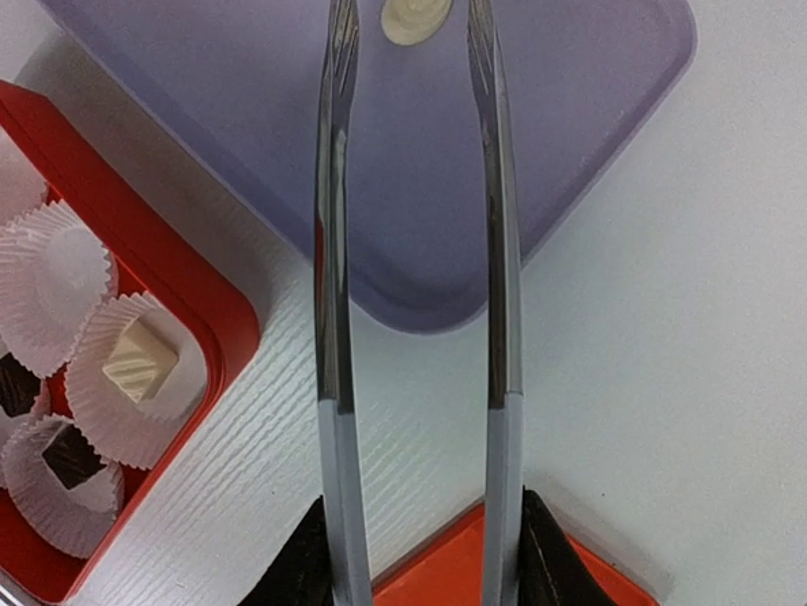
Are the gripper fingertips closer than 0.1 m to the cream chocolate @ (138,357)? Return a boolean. False
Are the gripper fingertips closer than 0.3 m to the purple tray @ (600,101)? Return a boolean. True
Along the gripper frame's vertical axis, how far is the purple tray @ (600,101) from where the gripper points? 0.075 m up
